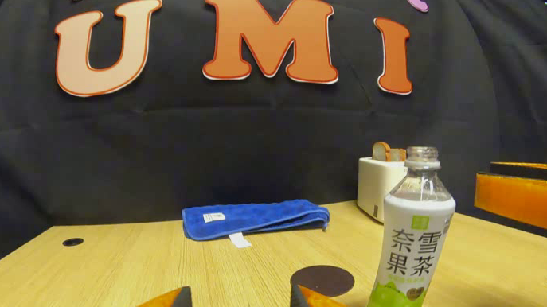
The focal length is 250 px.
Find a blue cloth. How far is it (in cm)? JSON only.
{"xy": [250, 218], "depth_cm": 61.3}
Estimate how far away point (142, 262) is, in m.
0.445
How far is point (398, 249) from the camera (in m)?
0.161
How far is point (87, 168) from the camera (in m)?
0.605
